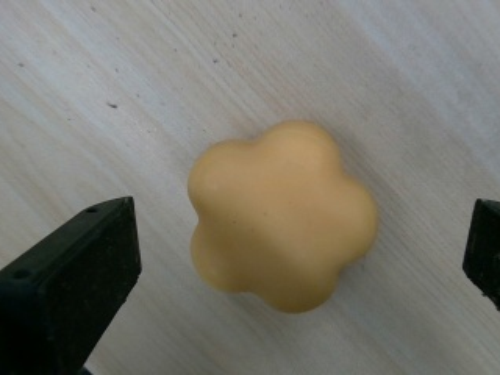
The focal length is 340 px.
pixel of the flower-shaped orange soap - (283,214)
